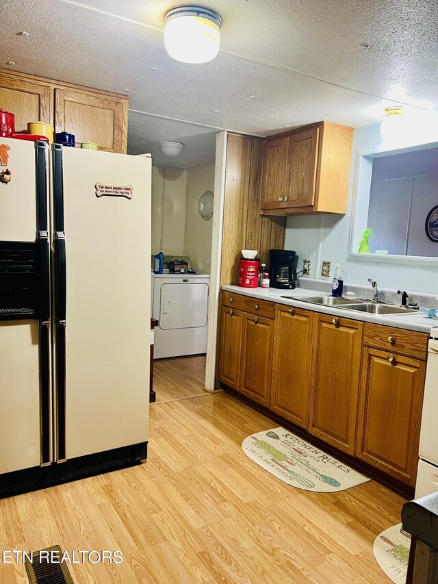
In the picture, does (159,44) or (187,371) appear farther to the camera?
(187,371)

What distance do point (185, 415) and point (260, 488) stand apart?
1046mm

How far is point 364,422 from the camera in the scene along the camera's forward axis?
244 cm

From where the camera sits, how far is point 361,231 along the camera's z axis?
3.34 metres

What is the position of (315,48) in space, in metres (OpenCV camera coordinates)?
(0.44, -1.11, 1.95)

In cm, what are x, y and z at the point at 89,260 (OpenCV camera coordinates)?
(-68, -17, 224)

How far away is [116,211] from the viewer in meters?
2.28

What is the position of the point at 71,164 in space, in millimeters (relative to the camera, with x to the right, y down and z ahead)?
(-736, -635, 2123)

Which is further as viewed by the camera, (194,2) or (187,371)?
(187,371)

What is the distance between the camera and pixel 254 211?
12.5ft

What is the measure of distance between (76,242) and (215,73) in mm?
1173

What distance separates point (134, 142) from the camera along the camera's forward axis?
4188 millimetres

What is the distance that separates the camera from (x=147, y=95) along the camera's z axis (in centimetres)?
273

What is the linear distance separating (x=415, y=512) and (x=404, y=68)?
214 centimetres

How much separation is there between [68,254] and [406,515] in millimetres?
1942

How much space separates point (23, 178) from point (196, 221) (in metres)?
3.53

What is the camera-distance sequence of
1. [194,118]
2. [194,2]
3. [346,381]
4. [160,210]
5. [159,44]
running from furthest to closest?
1. [160,210]
2. [194,118]
3. [346,381]
4. [159,44]
5. [194,2]

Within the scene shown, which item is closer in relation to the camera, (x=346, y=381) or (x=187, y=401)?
(x=346, y=381)

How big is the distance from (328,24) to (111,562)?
2.36 meters

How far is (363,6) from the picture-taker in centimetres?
158

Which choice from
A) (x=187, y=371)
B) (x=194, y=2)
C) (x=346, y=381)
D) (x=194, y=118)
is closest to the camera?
(x=194, y=2)

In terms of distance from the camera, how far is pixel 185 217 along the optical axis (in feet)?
18.7

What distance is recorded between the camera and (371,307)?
302 cm
